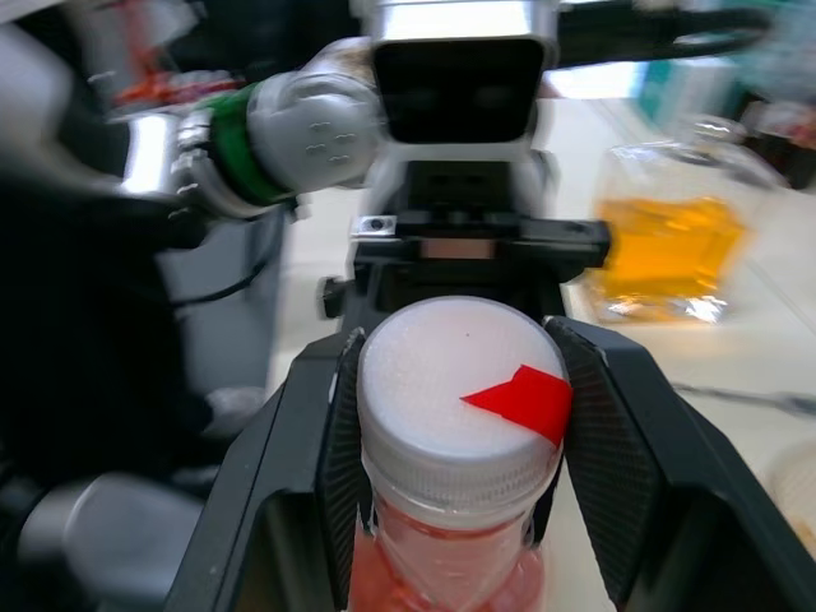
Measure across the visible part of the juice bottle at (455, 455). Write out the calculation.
Real span ≈ 3.1 cm
Opposite edges: (363, 452), (557, 459)
Span in pixels = sqrt((557 - 363)^2 + (459 - 452)^2) = 194 px
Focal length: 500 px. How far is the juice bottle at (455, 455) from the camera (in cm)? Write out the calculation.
Depth = focal length * real span / span in pixels = 500 * 3.1 / 194 = 8.0 cm
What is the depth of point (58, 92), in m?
0.24
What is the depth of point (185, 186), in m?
0.26
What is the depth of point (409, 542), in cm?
9.2
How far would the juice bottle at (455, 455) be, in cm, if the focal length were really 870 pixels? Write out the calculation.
Depth = focal length * real span / span in pixels = 870 * 3.1 / 194 = 13.9 cm
